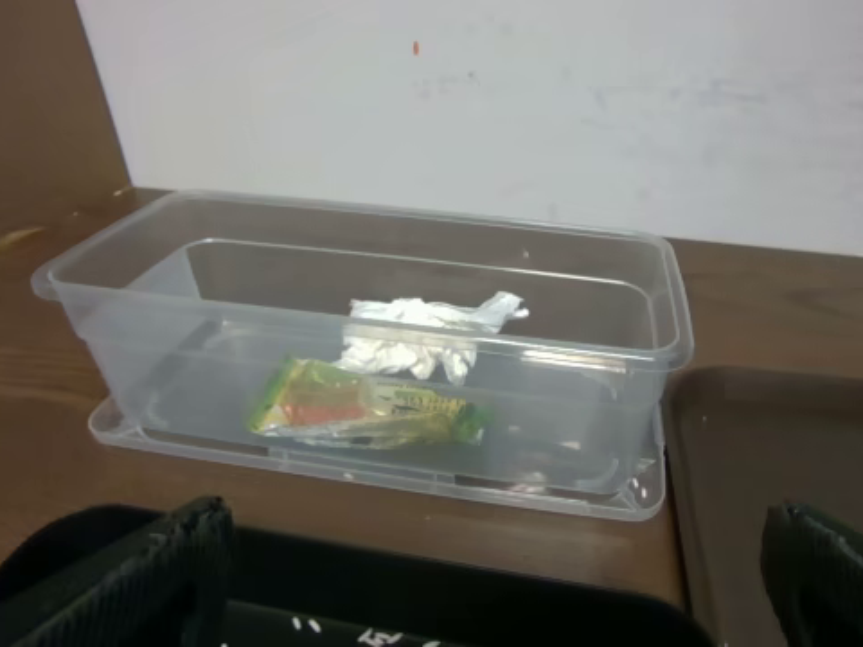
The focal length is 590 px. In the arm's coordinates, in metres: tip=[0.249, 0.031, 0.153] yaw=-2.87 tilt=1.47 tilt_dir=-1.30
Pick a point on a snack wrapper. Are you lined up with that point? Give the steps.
Snack wrapper: at (369, 405)
Spot straight below the gripper: below the image
Offset right in the image: about -0.059 m
Offset up in the image: about 0.167 m
Image right, in the arm's axes = (cos(yaw), sin(yaw)) = (cos(-2.87), sin(-2.87)) = (-0.963, -0.268)
Image up, in the arm's axes = (-sin(yaw), cos(yaw)) = (0.268, -0.963)
Move = offset right * image right + offset up * image up = -0.059 * (-0.963, -0.268) + 0.167 * (0.268, -0.963) = (0.102, -0.145) m
New position = tip + move = (0.249, 0.031) + (0.102, -0.145) = (0.351, -0.114) m
Distance to move = sqrt(0.102^2 + (-0.145)^2) = 0.177 m
Lined up (within 0.02 m)? 0.177 >= 0.02, so no
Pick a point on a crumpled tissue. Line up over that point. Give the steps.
Crumpled tissue: at (428, 333)
Spot straight below the gripper: below the image
Offset right in the image: about -0.027 m
Offset up in the image: about 0.154 m
Image right, in the arm's axes = (cos(yaw), sin(yaw)) = (cos(-2.87), sin(-2.87)) = (-0.963, -0.268)
Image up, in the arm's axes = (-sin(yaw), cos(yaw)) = (0.268, -0.963)
Move = offset right * image right + offset up * image up = -0.027 * (-0.963, -0.268) + 0.154 * (0.268, -0.963) = (0.067, -0.141) m
New position = tip + move = (0.249, 0.031) + (0.067, -0.141) = (0.316, -0.110) m
Distance to move = sqrt(0.067^2 + (-0.141)^2) = 0.156 m
Already lined up (within 0.02 m)? 0.156 >= 0.02, so no
